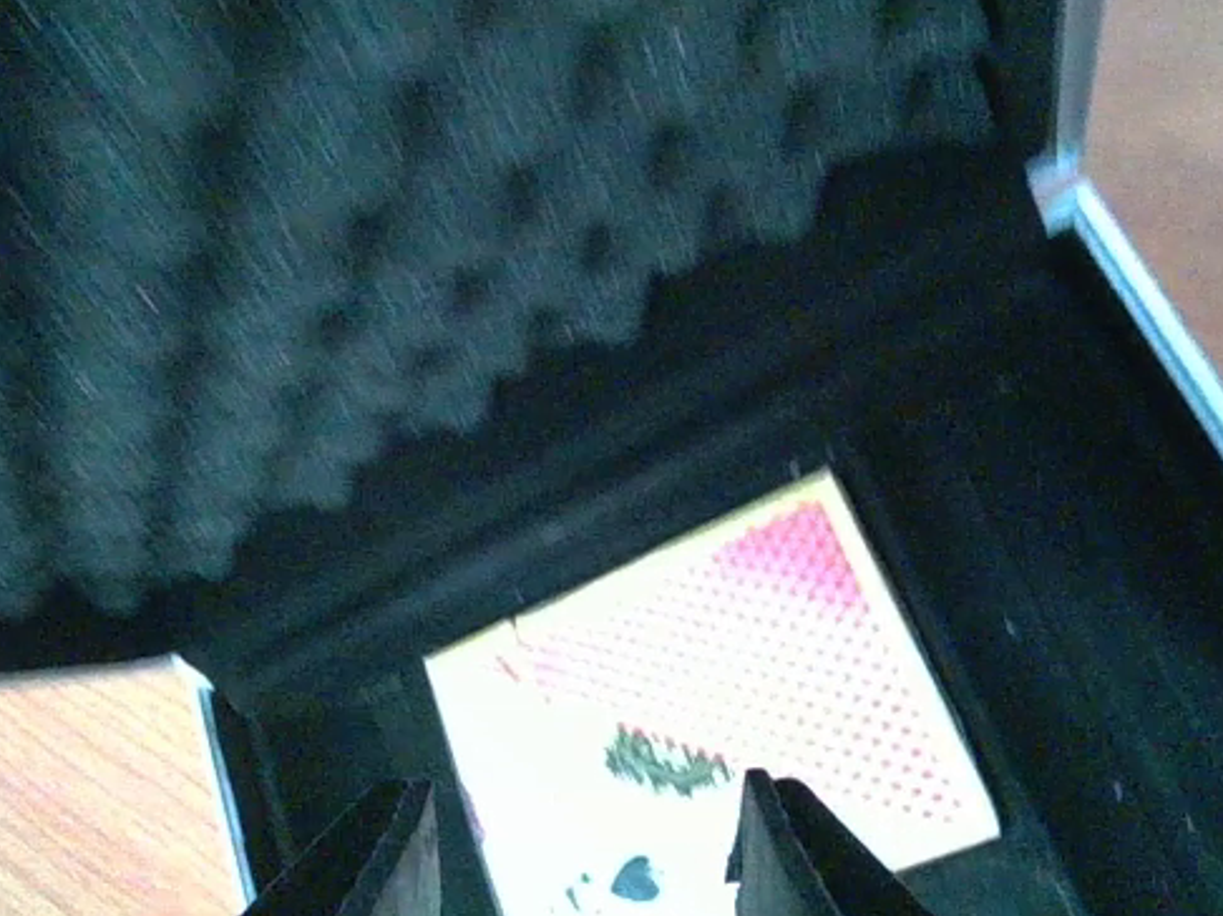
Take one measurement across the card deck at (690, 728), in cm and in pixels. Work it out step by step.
True span ~ 9.1 cm
Edges: (468, 803), (919, 652)
Apparent span = sqrt((919 - 468)**2 + (803 - 652)**2) = 476 px
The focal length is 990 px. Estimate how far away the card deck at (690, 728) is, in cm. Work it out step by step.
Distance = focal length * true span / apparent span = 990 * 9.1 / 476 = 18.9 cm
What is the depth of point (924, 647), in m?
0.169
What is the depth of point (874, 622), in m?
0.171
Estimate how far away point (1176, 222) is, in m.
0.177
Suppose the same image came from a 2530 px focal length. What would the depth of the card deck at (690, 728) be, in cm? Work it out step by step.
Distance = focal length * true span / apparent span = 2530 * 9.1 / 476 = 48.4 cm
